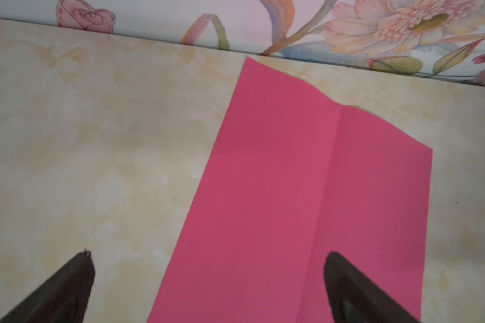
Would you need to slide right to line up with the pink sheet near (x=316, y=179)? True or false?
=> true
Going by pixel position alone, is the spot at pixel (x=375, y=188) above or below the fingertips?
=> The spot at pixel (x=375, y=188) appears above the fingertips in the frame.
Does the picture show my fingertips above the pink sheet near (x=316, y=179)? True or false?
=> False.
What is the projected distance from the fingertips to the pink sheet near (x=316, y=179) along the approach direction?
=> Looks like 106 mm.
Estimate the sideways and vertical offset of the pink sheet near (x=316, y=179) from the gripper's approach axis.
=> Move 94 mm to the right and 39 mm down.
